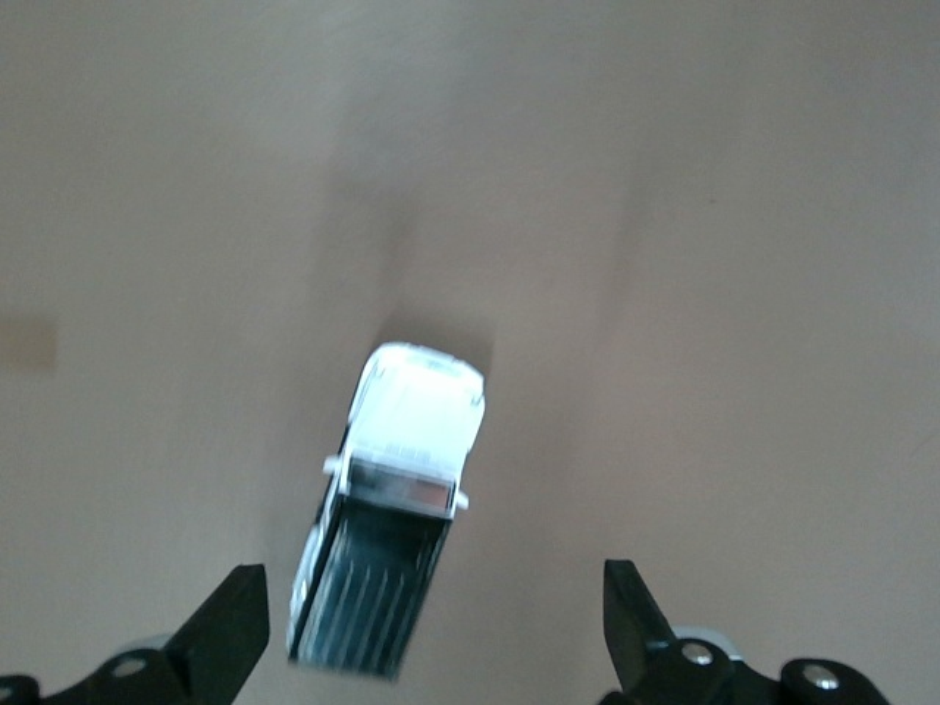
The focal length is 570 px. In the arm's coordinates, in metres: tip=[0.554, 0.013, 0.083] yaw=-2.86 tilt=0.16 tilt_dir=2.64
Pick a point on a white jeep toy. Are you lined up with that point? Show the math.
White jeep toy: at (395, 507)
Where the gripper would land: (430, 497)
Error right in the picture: about -0.014 m
Error up in the picture: about 0.000 m
Picture right, in the arm's axes = (cos(yaw), sin(yaw)) = (cos(-2.86), sin(-2.86)) = (-0.961, -0.278)
Picture up, in the arm's axes = (-sin(yaw), cos(yaw)) = (0.278, -0.961)
Move = error right * picture right + error up * picture up = -0.014 * (-0.961, -0.278) + 0.000 * (0.278, -0.961) = (0.013, 0.004) m
Goal = tip + move = (0.554, 0.013) + (0.013, 0.004) = (0.567, 0.017) m
Distance to move = sqrt(0.013^2 + 0.004^2) = 0.014 m
Lined up (within 0.02 m)? 0.014 < 0.02, so yes
